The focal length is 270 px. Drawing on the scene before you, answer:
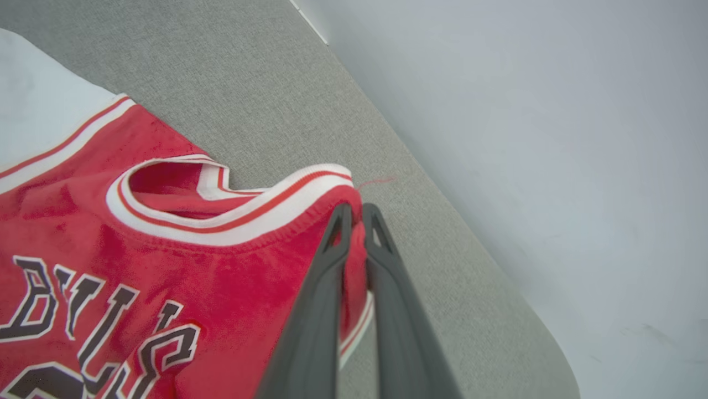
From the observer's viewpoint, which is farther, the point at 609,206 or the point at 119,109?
the point at 609,206

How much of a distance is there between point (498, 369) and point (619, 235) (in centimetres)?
24.4

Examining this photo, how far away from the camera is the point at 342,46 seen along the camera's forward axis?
1.601ft

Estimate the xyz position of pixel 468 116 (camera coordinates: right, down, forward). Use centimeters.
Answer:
(17.2, -11.9, 40.0)

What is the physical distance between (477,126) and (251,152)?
32.4 centimetres

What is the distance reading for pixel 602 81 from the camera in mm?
264

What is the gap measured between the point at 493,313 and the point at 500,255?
25.6 centimetres

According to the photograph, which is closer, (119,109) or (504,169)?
(119,109)

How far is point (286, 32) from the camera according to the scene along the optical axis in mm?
290

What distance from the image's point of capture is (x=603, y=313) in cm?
43.1

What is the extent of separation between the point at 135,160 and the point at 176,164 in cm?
2.8

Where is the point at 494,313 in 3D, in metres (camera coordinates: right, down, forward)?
(0.164, 0.136, 0.307)

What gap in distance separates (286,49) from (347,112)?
92mm

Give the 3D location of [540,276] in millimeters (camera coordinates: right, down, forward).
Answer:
(345, 148, 487)

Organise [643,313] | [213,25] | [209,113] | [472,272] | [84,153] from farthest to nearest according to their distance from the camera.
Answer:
[643,313] → [472,272] → [213,25] → [209,113] → [84,153]

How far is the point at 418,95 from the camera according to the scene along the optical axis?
0.437 metres

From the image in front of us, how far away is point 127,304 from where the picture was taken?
6.32 inches

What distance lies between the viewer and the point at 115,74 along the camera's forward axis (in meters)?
0.210

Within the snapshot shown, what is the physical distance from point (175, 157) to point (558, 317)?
677 millimetres

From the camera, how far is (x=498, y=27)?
0.992 feet

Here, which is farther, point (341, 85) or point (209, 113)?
point (341, 85)

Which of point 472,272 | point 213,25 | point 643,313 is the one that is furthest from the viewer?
point 643,313

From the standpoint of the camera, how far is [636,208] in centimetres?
30.8
